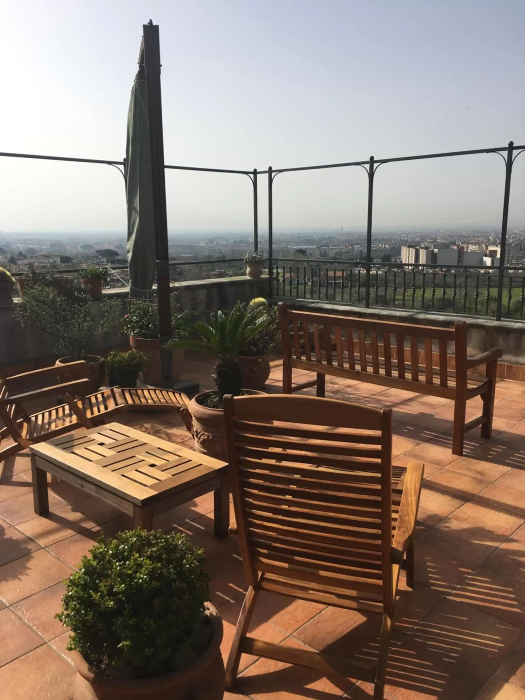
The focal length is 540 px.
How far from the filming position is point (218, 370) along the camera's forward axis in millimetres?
3812

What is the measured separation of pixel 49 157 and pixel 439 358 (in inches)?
177

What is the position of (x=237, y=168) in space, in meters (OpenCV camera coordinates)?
(-0.35, -2.61, 7.82)

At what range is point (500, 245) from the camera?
5887mm

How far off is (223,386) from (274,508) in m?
2.06

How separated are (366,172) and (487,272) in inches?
76.6

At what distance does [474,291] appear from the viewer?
632 cm

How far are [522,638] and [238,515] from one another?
1262 mm

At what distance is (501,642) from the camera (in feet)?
6.88

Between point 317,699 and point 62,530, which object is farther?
point 62,530

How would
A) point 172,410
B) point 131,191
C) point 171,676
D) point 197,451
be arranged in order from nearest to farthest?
point 171,676, point 197,451, point 172,410, point 131,191

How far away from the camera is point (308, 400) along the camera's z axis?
1.62m

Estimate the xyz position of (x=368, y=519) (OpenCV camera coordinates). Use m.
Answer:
(0.33, 0.53, 1.68)

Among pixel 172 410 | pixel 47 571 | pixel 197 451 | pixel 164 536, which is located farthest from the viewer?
pixel 172 410

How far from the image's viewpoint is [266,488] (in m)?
1.77

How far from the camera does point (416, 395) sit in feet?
18.2

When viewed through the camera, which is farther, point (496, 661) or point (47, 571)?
point (47, 571)

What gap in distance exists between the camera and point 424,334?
13.0ft

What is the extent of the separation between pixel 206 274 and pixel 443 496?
5.28 m

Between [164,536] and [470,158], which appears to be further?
[470,158]

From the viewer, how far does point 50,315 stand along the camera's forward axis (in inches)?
212

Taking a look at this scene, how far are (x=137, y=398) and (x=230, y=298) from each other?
384 cm

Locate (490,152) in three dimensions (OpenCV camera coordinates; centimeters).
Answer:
(237, -205, 564)
